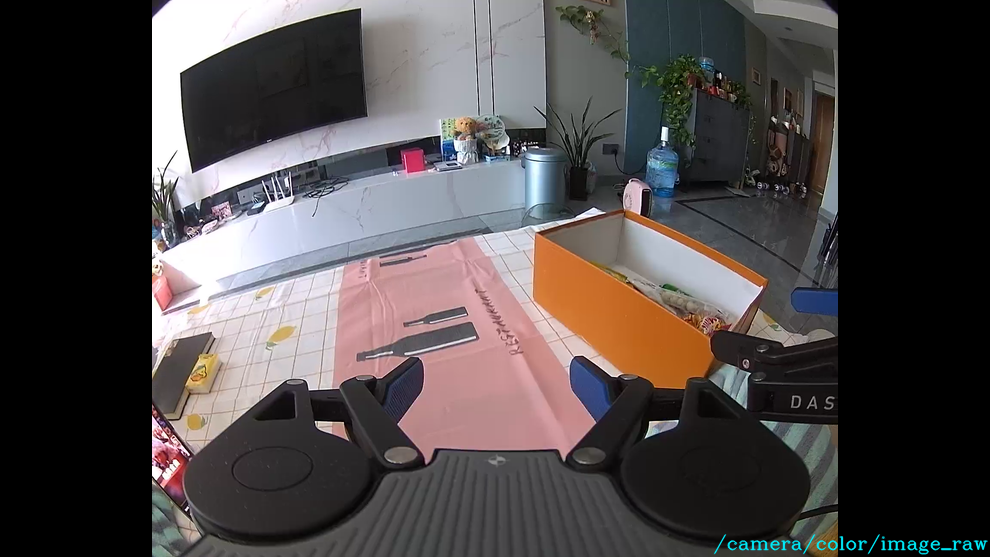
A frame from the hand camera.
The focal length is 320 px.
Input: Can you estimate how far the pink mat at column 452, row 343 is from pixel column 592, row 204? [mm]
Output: approx. 1895 millimeters
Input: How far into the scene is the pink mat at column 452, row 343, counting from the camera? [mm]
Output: approx. 415 millimeters
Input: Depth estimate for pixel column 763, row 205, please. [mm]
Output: approx. 2311 millimeters
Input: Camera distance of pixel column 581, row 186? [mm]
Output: approx. 2075 millimeters
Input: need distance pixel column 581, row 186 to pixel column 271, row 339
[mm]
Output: approx. 2062 millimeters
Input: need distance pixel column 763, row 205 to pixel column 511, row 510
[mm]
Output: approx. 3629 millimeters
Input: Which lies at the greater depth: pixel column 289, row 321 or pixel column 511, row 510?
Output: pixel column 289, row 321
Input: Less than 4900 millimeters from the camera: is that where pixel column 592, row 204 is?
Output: yes
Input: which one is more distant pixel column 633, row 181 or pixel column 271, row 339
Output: pixel column 633, row 181
